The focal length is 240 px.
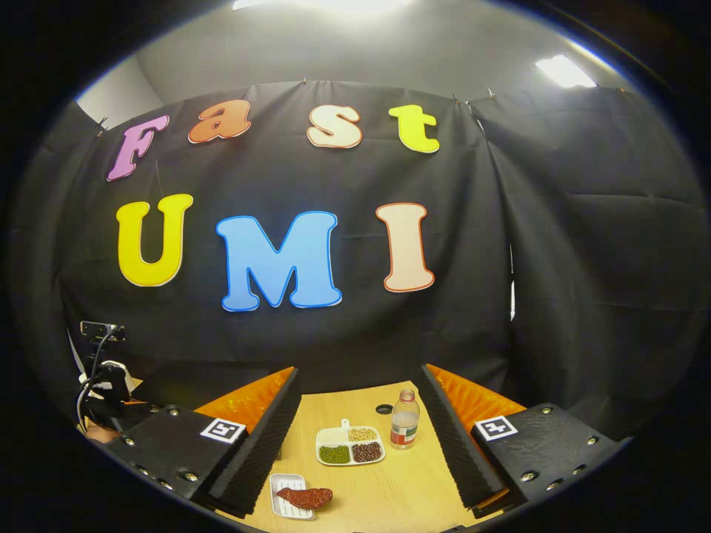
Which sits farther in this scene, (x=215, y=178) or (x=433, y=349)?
(x=433, y=349)

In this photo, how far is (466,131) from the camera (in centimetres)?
73.6

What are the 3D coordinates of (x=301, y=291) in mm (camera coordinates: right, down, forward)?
(-143, 75, 620)

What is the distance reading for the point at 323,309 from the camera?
0.633m

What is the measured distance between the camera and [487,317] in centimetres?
70.9

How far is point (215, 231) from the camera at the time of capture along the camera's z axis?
57.4 cm

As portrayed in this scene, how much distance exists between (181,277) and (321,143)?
0.613 meters

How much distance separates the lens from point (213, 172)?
1.862 feet

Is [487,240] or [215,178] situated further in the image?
[487,240]

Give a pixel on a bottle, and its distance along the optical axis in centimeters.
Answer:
(405, 420), 35.5 centimeters

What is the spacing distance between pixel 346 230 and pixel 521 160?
0.682 meters

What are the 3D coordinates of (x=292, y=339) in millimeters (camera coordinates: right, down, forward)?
(-176, 229, 617)

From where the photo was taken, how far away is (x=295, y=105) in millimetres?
629

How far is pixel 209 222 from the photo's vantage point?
0.570 metres

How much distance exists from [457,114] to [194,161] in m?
1.023

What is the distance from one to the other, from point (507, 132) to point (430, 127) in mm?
306

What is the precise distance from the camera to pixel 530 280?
0.628 m

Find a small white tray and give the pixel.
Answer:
(281, 505)
